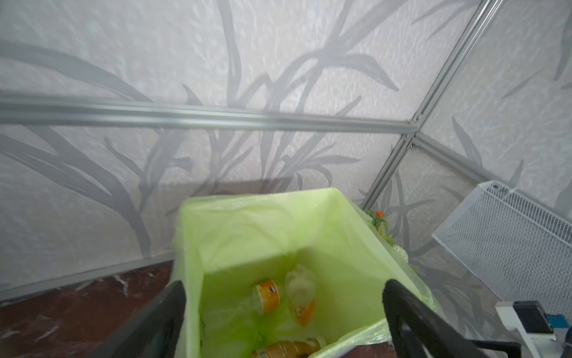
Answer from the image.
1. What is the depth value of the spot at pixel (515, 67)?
~18.9 in.
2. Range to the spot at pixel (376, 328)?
~8.8 in.
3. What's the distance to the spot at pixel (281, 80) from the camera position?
~16.5 in.
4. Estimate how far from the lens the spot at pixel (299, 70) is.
~16.6 in.
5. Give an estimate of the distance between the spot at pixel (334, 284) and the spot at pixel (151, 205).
~17.3 in.
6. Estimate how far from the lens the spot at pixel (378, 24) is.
~17.0 in.
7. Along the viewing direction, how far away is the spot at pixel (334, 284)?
~16.5 in.
